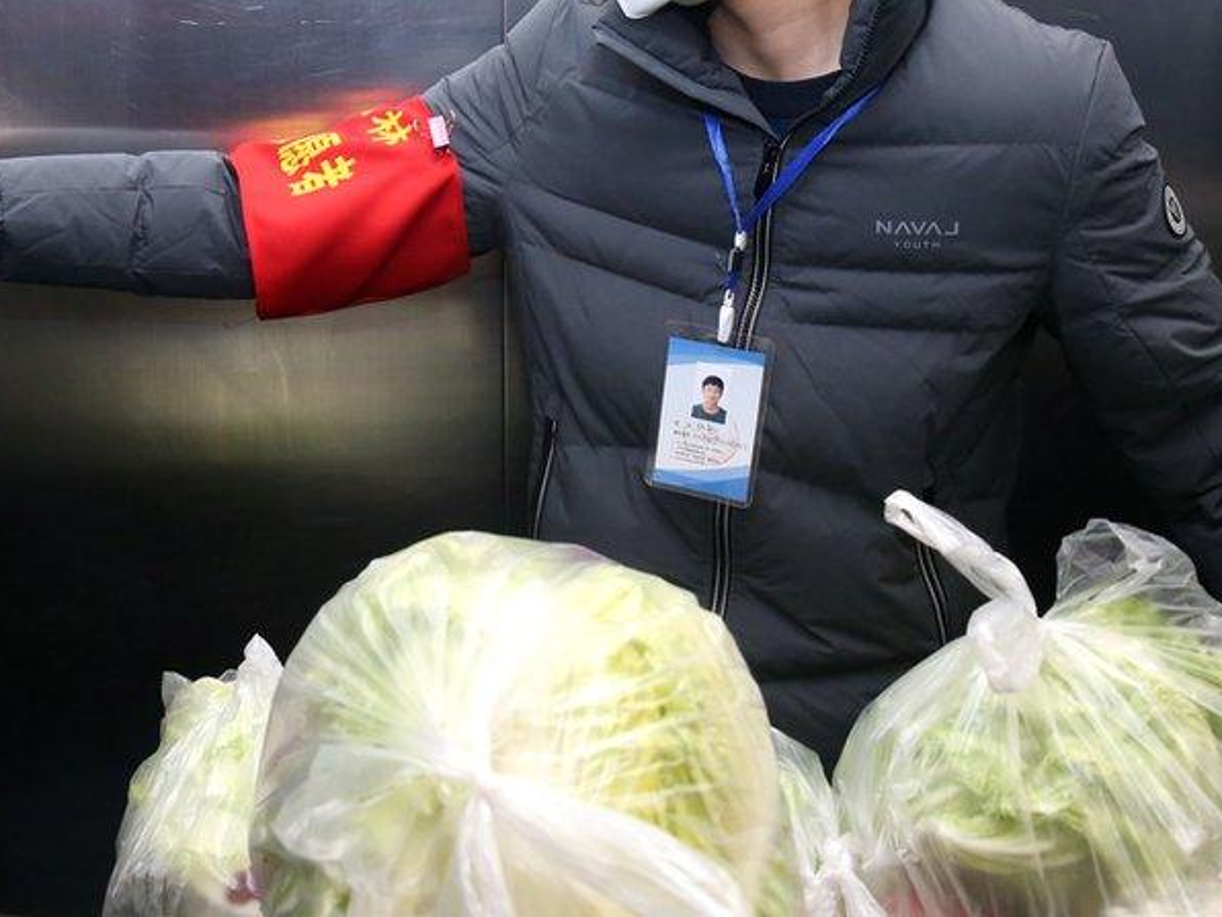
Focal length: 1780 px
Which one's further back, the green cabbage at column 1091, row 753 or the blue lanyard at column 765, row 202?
It's the blue lanyard.
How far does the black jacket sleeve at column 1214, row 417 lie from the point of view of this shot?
1.109 metres or so.
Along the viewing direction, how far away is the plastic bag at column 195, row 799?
Somewhere near 0.841 metres.
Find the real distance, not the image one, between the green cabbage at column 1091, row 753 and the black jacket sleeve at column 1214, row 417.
They're about 0.435 metres apart.
